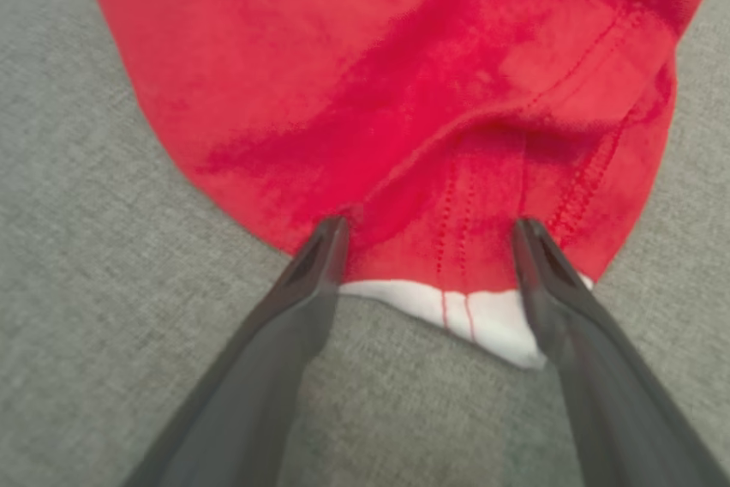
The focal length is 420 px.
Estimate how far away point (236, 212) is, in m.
0.09
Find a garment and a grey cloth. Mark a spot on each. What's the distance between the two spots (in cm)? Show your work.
Garment: at (401, 68), depth ≈ 10.3 cm
Grey cloth: at (69, 279), depth ≈ 8.6 cm
Offset in the image plane ≈ 8.5 cm
Depth offset = 10.3 - 8.6 = 1.7 cm
Straight-line distance = √(offset in the image plane² + depth offset²) = √(8.5² + 1.7²) = 8.7 cm
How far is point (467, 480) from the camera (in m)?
0.08
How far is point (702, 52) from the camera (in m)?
0.13
